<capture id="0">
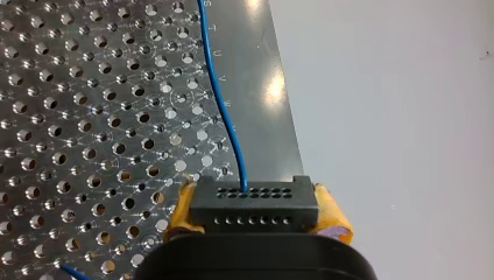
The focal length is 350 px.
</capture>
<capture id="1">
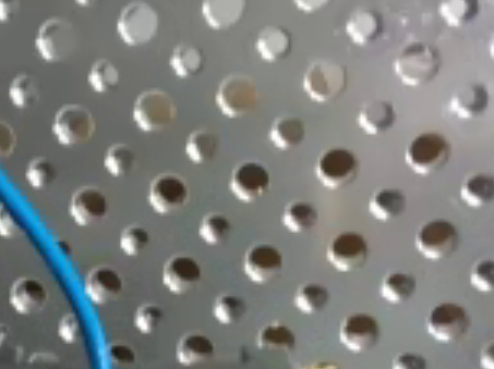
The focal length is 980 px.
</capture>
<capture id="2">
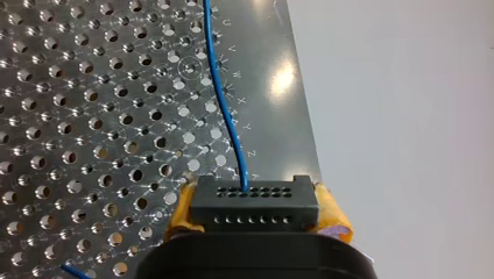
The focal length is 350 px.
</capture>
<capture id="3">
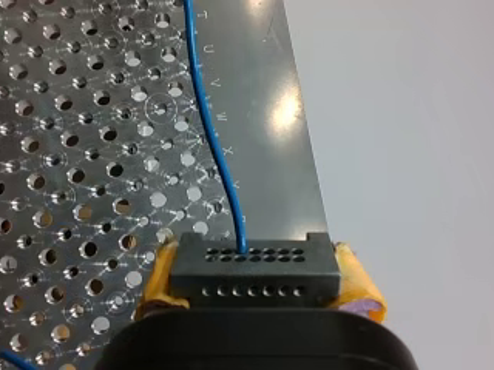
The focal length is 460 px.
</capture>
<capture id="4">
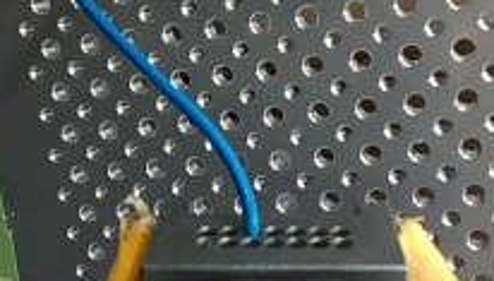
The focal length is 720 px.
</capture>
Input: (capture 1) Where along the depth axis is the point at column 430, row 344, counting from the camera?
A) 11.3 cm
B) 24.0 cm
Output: B
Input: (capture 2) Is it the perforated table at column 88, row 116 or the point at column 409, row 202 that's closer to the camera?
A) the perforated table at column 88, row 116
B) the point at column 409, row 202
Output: A
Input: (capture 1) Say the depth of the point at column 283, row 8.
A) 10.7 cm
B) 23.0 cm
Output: B
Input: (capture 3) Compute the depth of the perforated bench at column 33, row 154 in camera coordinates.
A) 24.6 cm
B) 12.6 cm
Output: A
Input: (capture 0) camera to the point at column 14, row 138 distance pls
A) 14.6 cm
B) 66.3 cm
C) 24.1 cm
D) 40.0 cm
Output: C
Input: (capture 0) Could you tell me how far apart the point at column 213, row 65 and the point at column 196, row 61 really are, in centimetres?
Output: 1.5 cm
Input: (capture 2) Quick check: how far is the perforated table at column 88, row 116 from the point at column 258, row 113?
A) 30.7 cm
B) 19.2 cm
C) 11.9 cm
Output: C
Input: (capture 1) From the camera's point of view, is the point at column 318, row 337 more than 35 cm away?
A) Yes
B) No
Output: B
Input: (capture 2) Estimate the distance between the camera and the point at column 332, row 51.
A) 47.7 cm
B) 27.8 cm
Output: B
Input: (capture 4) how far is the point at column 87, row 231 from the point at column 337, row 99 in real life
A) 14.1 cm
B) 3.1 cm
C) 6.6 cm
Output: A
